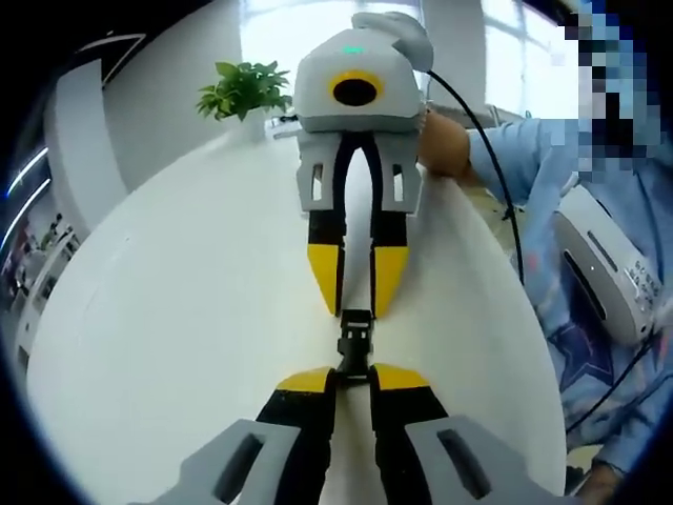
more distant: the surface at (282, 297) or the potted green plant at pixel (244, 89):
the potted green plant at pixel (244, 89)
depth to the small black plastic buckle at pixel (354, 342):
13.1 cm
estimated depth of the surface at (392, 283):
14.9 cm
